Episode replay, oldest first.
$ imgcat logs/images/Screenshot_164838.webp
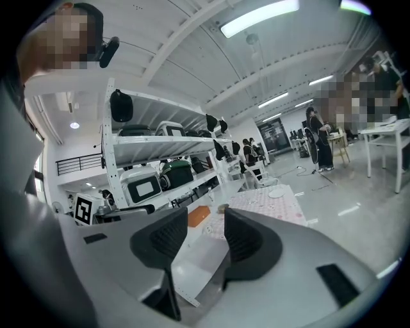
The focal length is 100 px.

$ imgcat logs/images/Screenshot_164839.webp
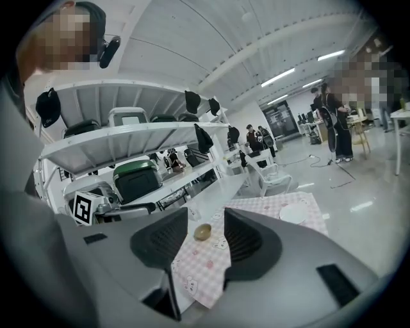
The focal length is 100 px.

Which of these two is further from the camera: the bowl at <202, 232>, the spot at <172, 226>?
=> the bowl at <202, 232>
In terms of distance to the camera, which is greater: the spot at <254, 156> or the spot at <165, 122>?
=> the spot at <254, 156>
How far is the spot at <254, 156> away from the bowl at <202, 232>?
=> ~157.4 cm
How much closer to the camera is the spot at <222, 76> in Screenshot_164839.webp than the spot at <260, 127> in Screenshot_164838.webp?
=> 314.1 cm
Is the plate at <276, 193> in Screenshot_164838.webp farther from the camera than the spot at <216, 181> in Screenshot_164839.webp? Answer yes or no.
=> no
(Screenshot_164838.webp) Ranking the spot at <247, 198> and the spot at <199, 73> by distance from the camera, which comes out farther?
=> the spot at <199, 73>
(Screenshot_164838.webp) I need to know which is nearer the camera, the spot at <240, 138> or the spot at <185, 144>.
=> the spot at <185, 144>
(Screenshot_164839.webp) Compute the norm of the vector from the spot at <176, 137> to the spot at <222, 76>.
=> ~205.4 cm
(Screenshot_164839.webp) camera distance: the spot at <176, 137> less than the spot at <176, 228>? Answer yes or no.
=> no
